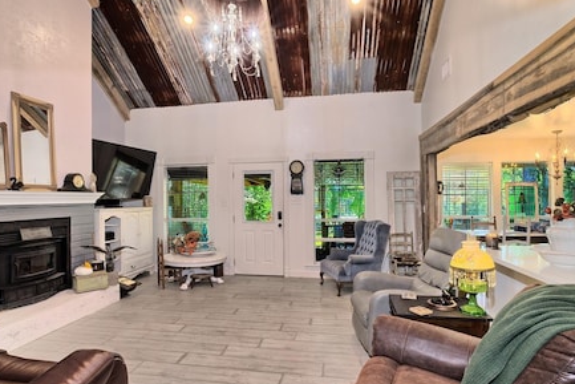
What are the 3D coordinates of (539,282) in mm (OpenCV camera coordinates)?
(1620, 582, 2493)

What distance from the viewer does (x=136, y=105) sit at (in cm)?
674

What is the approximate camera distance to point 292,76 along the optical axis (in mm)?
5973

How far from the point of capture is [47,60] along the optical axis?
419 centimetres

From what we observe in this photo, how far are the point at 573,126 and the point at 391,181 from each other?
2976 mm

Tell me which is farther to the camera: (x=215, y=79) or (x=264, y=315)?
(x=215, y=79)

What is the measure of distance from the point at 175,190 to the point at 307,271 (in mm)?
2707

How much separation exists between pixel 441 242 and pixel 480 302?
59 cm

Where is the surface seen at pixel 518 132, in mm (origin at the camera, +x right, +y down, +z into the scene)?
(3800, -980, 6423)

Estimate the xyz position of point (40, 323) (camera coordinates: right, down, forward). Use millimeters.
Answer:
(-2361, 1257, 3600)

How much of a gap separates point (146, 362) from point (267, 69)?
422 cm

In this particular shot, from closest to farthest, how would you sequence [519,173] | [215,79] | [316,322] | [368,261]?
[316,322], [368,261], [215,79], [519,173]

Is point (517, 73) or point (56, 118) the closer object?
point (517, 73)

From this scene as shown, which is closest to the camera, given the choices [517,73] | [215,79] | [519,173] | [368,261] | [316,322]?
[517,73]

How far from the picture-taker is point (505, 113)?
2946 millimetres

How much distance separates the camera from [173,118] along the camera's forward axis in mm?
6677

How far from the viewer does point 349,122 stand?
6229mm

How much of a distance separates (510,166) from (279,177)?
180 inches

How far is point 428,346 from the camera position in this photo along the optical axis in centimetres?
204

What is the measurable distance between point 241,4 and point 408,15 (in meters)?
2.51

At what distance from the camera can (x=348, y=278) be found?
4.94 metres

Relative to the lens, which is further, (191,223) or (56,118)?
(191,223)

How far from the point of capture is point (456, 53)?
165 inches
